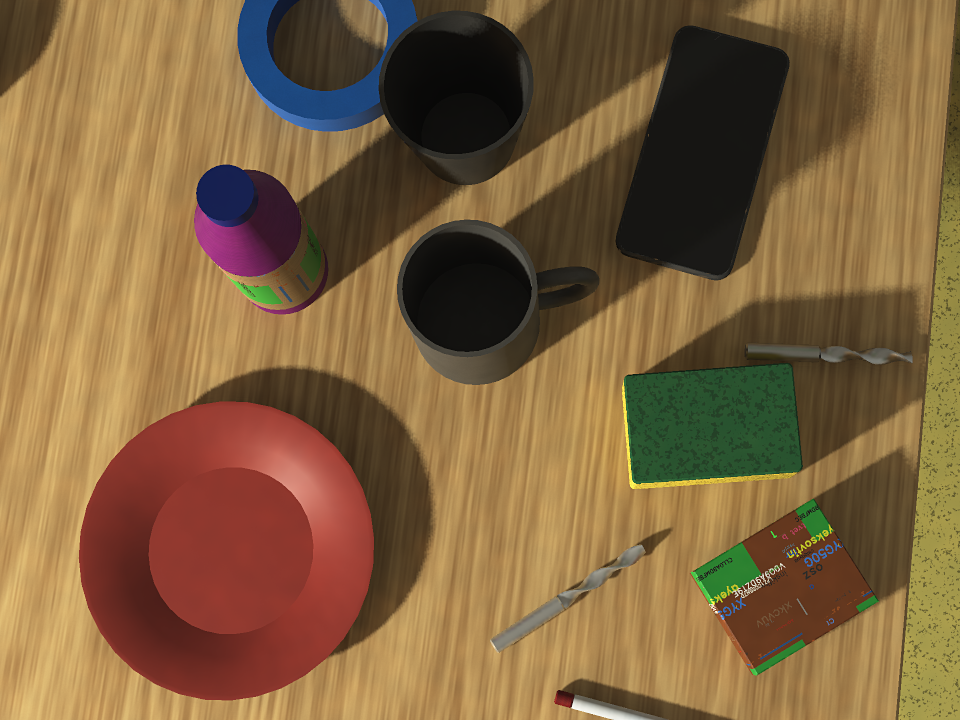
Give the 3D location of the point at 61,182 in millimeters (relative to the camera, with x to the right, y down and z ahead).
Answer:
(-264, -112, 1048)

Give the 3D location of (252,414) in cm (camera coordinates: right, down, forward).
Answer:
(-13.7, 3.3, 99.9)

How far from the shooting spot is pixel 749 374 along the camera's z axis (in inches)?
38.00

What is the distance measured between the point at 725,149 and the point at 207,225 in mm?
332

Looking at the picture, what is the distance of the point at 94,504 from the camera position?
99.4cm

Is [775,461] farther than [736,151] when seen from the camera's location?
No

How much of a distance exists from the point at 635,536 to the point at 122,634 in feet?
1.017

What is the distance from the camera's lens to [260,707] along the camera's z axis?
0.987 m

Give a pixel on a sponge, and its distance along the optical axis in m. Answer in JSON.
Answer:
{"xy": [711, 426], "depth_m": 0.961}

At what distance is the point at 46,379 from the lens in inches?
40.44

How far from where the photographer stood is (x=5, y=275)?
1040 mm

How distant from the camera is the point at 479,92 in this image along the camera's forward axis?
1.037 metres

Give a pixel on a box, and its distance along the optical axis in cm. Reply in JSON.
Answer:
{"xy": [784, 587], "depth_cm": 95.6}

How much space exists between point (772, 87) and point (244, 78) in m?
0.332

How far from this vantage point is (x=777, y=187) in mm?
1024

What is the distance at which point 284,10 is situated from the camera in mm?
1055

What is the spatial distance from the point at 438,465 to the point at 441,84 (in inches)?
9.23

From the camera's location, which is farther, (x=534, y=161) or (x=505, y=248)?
(x=534, y=161)
